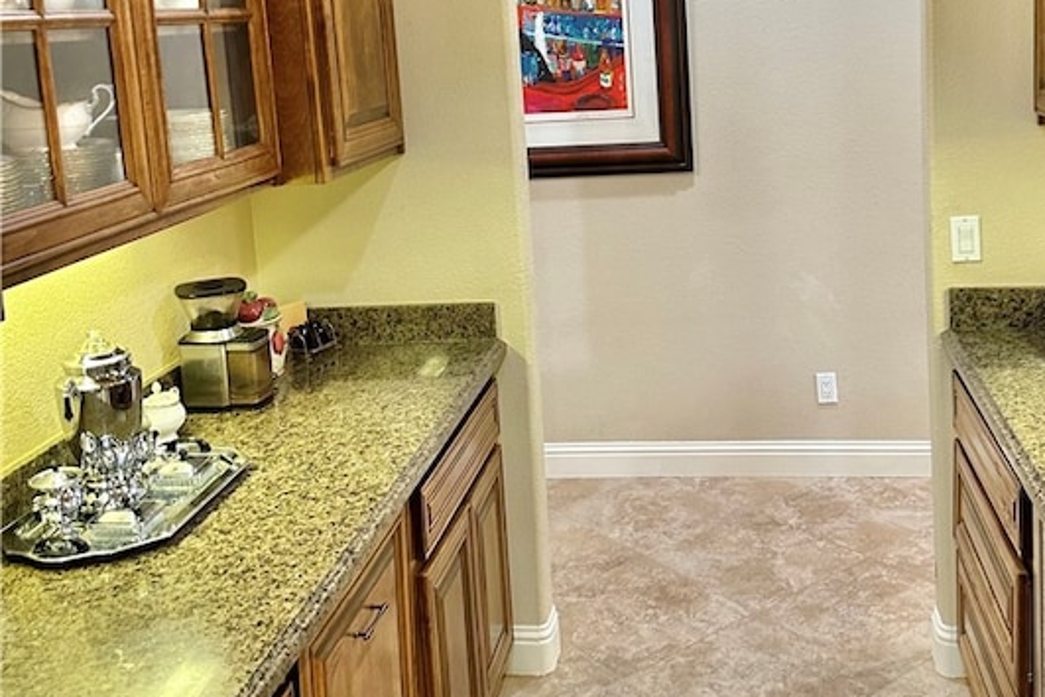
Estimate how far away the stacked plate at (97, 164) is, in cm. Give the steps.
Endpoints: (63, 167), (123, 167)
Real size ≈ 8.5 cm
Size in the image = 123 - 63 = 60 px
Focal length ≈ 1140 px
Depth = focal length · real size / size in the image = 1140 · 8.5 / 60 = 161.5 cm
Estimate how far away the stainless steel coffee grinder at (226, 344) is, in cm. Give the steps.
Endpoints: (226, 276), (226, 411)
Real size ≈ 26.9 cm
Size in the image = 411 - 276 = 135 px
Depth = focal length · real size / size in the image = 1140 · 26.9 / 135 = 227.2 cm
